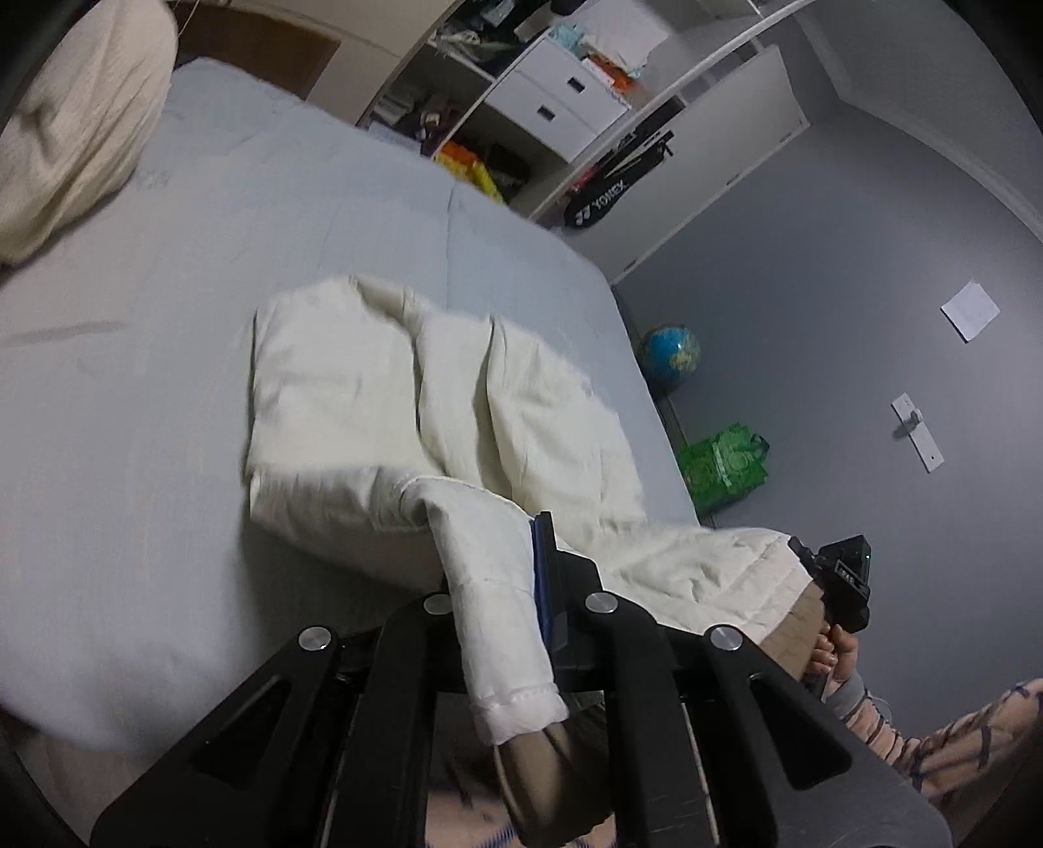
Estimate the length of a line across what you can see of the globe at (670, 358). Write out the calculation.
Actual size ≈ 28.6 cm
Opposite edges: (657, 328), (682, 385)
Size in pixels = √((682 - 657)² + (385 - 328)²) = 62 px
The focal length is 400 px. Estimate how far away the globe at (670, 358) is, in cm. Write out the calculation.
Depth = focal length · actual size / size in pixels = 400 · 28.6 / 62 = 184.5 cm
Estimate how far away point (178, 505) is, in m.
0.21
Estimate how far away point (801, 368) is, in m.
1.51
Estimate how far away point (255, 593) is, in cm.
22.5
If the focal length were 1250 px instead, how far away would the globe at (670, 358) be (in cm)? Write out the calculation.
Depth = focal length · actual size / size in pixels = 1250 · 28.6 / 62 = 576.6 cm
